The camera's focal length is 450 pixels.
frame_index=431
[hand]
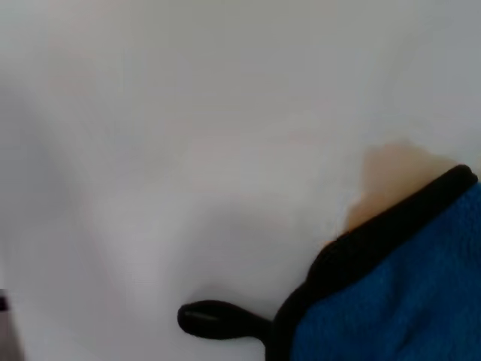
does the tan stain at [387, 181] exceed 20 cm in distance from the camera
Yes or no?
yes

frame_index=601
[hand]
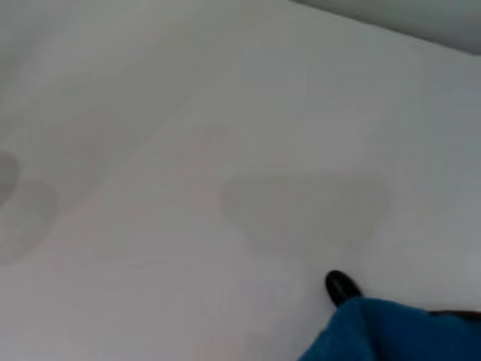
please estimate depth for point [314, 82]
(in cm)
35.8 cm

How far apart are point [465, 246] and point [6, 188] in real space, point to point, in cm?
32.9 cm

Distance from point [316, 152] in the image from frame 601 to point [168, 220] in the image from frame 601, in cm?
11.4 cm

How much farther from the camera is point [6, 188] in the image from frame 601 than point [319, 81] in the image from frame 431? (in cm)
9.4 cm

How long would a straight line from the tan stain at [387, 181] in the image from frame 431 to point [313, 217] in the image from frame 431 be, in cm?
4.6 cm

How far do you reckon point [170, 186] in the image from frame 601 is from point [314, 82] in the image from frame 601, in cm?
13.8 cm

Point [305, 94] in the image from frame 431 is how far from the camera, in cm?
26.5 cm

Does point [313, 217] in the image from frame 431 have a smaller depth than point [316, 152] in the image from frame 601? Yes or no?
yes

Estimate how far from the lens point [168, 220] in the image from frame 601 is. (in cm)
31.5 cm

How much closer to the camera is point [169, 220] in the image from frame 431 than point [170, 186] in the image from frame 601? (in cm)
5.0 cm

